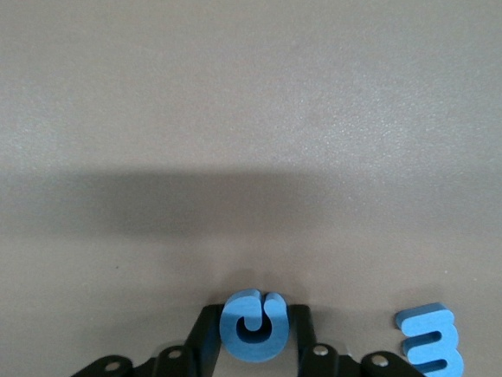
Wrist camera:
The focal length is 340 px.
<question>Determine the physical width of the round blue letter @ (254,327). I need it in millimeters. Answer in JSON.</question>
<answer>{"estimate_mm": 30}</answer>
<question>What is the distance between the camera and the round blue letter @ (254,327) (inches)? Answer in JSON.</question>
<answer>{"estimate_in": 5.7}</answer>
